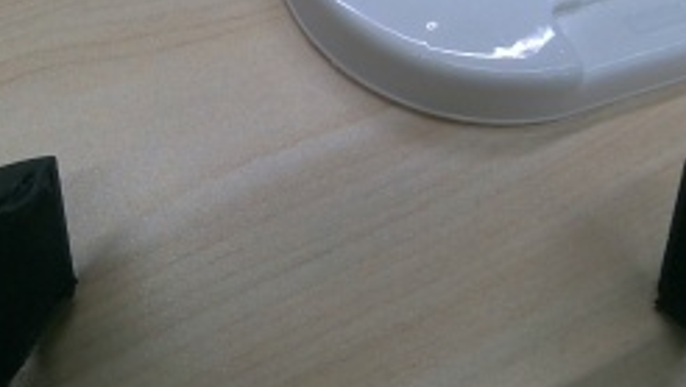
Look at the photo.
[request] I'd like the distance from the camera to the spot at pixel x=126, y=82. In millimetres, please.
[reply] 111 mm
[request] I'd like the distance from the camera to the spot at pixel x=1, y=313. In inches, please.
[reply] 2.8 in
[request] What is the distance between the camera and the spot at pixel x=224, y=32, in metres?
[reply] 0.116 m
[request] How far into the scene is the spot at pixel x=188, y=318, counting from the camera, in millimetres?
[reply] 95 mm
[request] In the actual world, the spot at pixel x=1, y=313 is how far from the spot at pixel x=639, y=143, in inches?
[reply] 4.1 in
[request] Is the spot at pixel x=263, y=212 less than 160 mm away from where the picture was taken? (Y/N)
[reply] Y
